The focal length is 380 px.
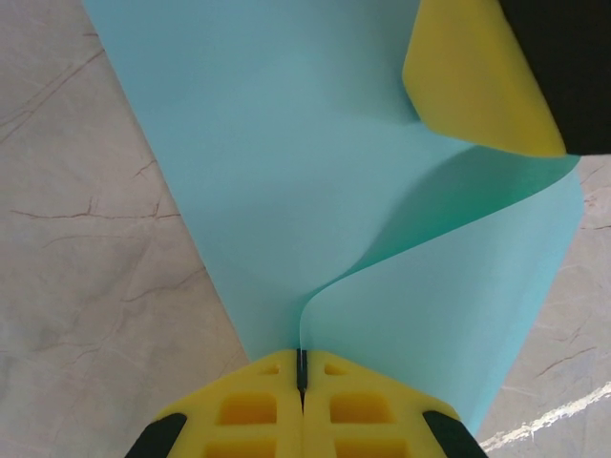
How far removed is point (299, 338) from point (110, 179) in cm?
5.8

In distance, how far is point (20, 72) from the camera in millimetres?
80

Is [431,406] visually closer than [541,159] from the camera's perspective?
Yes

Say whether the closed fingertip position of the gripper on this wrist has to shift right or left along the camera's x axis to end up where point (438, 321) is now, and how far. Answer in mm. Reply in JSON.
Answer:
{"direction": "right", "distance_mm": 35}

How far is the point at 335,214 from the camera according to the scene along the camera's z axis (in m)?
0.091

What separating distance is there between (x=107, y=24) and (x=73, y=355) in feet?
0.249

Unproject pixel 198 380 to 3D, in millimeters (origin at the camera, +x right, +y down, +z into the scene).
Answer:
(-25, 37, 93)

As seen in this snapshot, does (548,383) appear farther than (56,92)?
Yes

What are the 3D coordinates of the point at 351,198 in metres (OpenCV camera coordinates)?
(0.013, -0.008, 0.091)

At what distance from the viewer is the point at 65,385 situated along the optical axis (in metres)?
0.089

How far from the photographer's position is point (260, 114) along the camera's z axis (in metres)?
0.086

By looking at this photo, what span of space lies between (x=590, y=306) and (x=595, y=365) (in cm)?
1.8

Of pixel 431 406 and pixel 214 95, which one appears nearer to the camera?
pixel 431 406

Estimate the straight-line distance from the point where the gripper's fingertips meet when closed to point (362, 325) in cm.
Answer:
1.9

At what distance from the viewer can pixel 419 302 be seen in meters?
0.095

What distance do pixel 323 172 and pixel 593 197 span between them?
0.073 metres

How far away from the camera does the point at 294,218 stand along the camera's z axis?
9.0 centimetres

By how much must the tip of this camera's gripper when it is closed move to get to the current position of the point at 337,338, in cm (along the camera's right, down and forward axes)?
(0.9, -0.8, 0.2)

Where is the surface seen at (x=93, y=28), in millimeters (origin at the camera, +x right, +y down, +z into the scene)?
(-45, -44, 80)

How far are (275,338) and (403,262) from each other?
0.037m

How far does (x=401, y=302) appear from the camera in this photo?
95 millimetres

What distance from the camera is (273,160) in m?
0.088

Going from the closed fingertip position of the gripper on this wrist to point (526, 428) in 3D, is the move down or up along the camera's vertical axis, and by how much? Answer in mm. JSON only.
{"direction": "down", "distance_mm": 21}

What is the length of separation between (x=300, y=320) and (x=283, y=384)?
0.022m

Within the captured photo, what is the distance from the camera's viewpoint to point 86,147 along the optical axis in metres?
0.083
